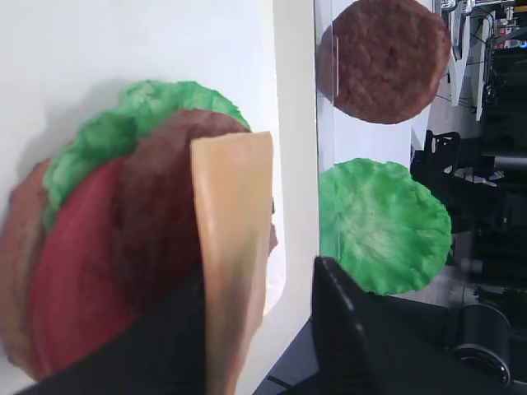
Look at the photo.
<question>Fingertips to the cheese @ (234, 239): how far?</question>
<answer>About 0.6 inches straight-line.</answer>
